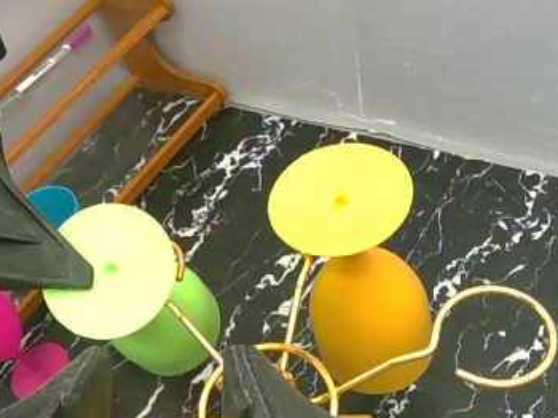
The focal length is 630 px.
Q: open gripper how much for the disc at pixel (343, 197) in inches?
A: 2.8 inches
Q: What depth does the camera see the rack at pixel (129, 10) at in inches?
A: 32.9 inches
Q: Give an estimate of the distance between the green cup at pixel (161, 348) and the disc at pixel (343, 197). Report lengths in inches.
A: 7.1 inches
Q: How far is the green cup at pixel (161, 348) from me, looking through this camera in inches?
A: 17.5 inches
